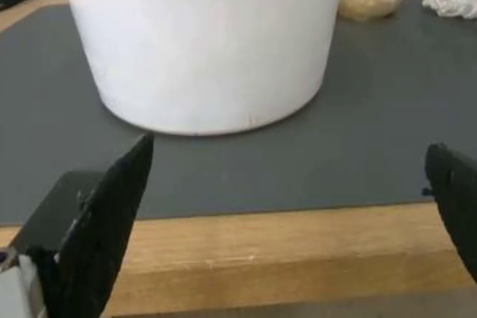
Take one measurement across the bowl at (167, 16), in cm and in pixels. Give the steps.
True size: about 17.7 cm
Endpoints: (70, 6), (333, 34)
Apparent size = sqrt((333 - 70)^2 + (34 - 6)^2) = 264 px
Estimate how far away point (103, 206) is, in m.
0.094
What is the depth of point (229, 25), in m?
0.199
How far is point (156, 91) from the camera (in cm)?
22.1
